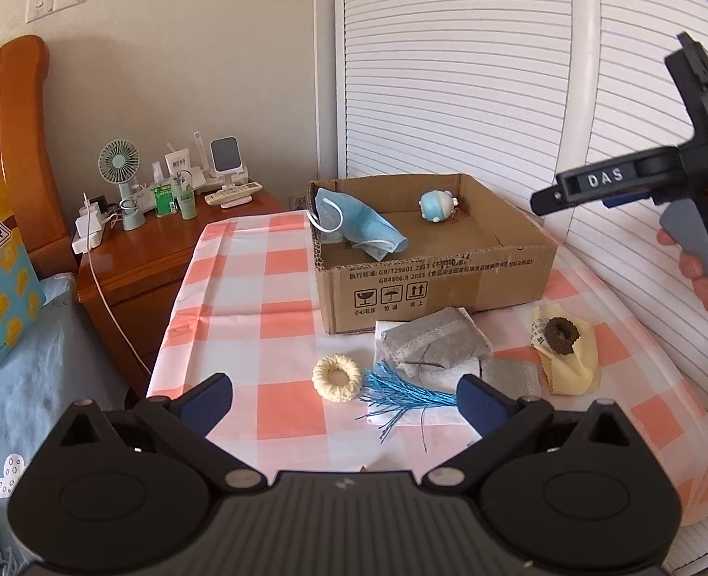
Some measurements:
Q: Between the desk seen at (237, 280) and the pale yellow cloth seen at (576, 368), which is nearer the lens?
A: The pale yellow cloth.
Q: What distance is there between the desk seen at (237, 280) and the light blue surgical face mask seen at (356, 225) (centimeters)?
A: ~16.4 centimeters.
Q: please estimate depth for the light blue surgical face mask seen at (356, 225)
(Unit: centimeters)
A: ~43.2 centimeters.
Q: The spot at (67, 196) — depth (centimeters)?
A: ~68.9 centimeters.
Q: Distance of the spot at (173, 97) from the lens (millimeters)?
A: ~754 millimeters.
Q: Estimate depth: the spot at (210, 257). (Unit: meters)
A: ~0.460 meters.
